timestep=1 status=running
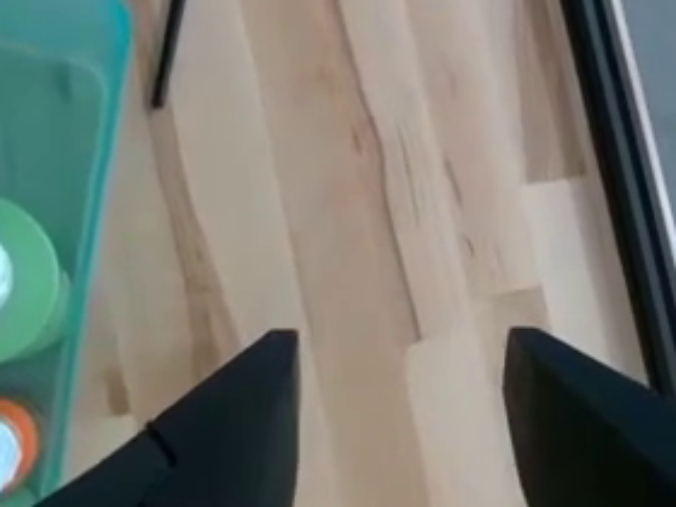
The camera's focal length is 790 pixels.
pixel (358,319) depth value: 15.4 in.
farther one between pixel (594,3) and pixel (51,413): Pixel (594,3).
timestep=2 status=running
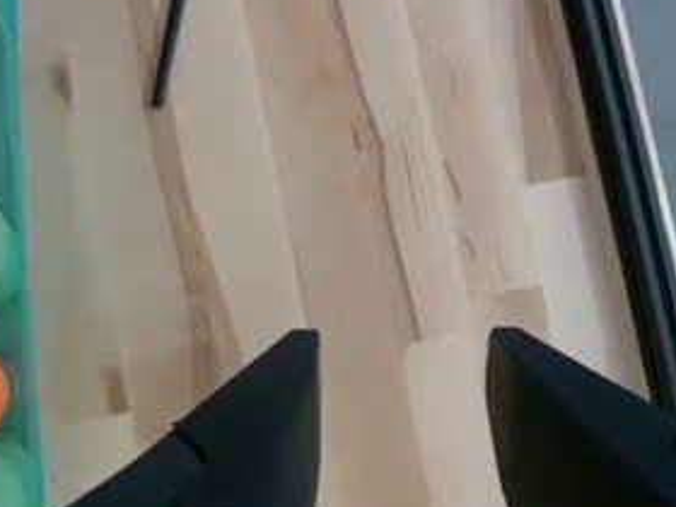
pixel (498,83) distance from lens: 16.9 in.
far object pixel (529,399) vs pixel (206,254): Pixel (206,254).
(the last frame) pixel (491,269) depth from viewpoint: 16.3 in.
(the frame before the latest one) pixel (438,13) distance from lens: 16.7 in.
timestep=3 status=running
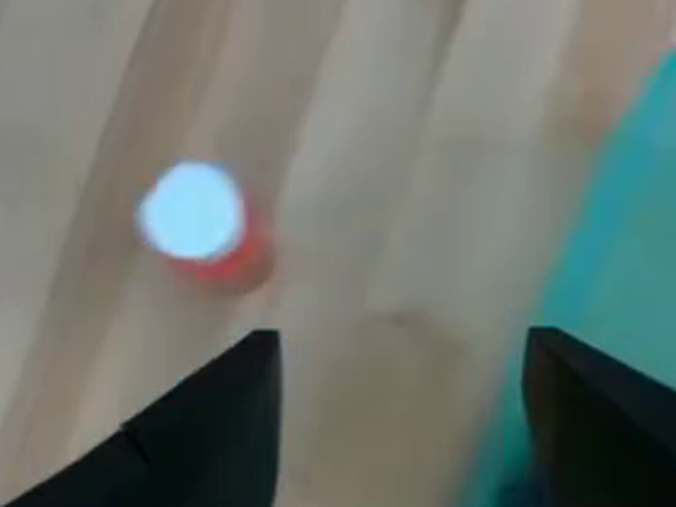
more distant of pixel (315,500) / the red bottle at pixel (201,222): Pixel (315,500).
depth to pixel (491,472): 12.0 in.
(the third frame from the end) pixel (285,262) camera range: 15.1 in.
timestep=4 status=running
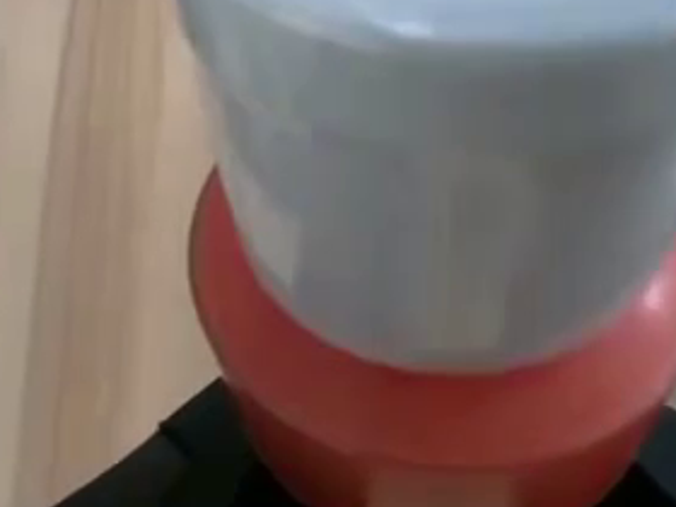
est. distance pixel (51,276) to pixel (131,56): 3.0 in.
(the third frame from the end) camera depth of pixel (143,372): 14.2 in.
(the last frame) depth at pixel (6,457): 8.0 in.
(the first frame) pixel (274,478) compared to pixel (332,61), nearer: Pixel (274,478).
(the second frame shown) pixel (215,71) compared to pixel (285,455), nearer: Pixel (285,455).
